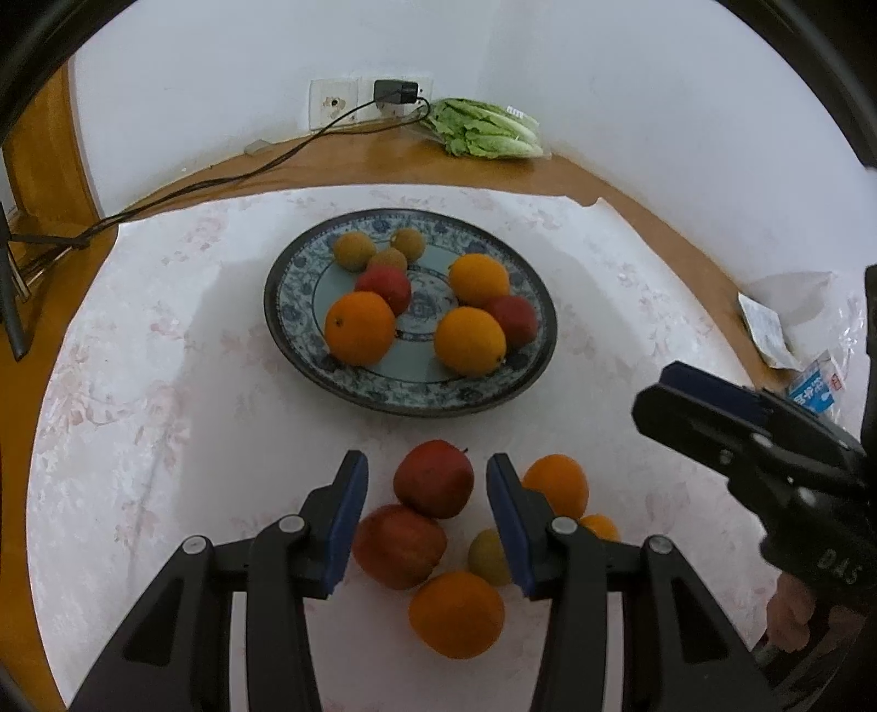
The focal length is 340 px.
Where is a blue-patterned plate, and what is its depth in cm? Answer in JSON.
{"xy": [409, 384], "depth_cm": 16.7}
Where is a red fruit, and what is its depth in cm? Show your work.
Pixel: (433, 480)
Edge pixels: (403, 459), (468, 498)
Span in the image = √((468 − 403)² + (498 − 459)²) = 76 px
True span ≈ 2.9 cm
Depth = focal length × true span ÷ span in the image = 340 × 2.9 ÷ 76 = 13.0 cm
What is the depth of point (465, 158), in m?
0.40
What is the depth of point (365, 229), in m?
0.23
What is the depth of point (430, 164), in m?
0.37
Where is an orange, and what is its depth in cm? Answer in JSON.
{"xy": [458, 614], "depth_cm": 9.0}
